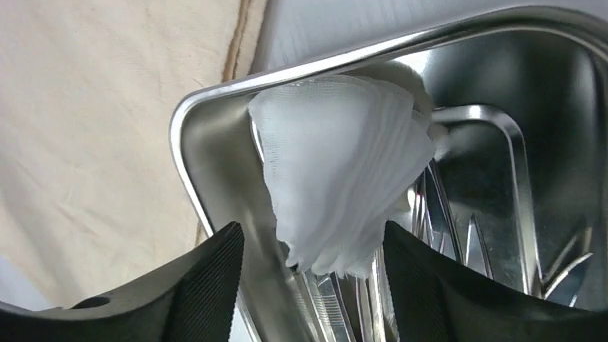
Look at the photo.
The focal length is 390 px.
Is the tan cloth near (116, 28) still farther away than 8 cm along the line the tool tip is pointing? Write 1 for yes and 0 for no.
1
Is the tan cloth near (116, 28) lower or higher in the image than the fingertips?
Higher.
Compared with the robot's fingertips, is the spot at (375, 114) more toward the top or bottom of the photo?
Top.
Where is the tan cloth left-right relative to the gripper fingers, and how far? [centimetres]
10.6 cm left.
